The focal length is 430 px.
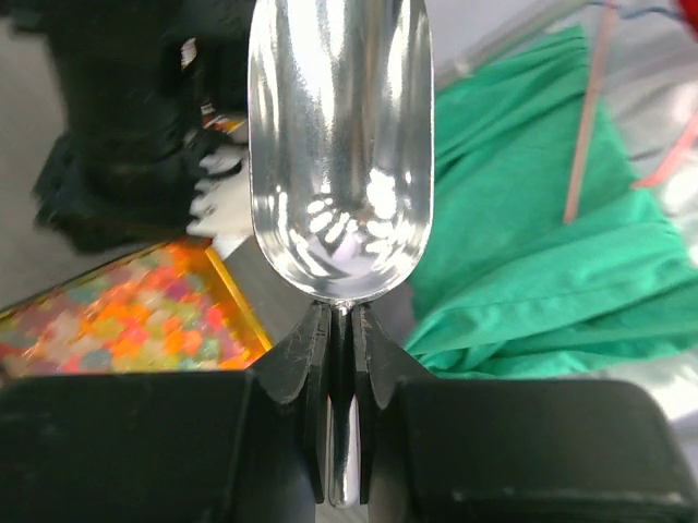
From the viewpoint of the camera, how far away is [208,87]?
20.5 cm

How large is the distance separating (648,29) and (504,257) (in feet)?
0.821

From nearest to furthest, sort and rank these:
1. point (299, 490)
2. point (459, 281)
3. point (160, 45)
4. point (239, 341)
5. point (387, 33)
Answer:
point (299, 490), point (387, 33), point (160, 45), point (459, 281), point (239, 341)

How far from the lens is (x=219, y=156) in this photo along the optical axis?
0.271 metres

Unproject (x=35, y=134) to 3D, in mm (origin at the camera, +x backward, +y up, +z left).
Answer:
(-342, 103, 255)

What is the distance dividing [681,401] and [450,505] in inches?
14.60

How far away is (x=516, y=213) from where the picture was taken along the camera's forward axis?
0.384m

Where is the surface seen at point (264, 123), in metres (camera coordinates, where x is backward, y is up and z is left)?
(-0.129, 0.042, 0.026)

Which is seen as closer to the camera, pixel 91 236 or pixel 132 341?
pixel 91 236

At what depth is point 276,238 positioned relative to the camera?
140mm

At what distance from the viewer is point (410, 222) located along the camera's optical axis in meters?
0.138

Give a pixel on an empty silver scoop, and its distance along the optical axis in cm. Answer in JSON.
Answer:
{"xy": [340, 154], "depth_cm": 13.5}

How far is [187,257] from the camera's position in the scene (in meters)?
0.392

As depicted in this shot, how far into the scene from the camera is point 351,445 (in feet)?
0.378

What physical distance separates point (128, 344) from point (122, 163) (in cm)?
16.9

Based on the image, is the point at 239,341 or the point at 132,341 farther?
the point at 239,341

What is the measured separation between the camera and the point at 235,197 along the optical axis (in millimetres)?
276
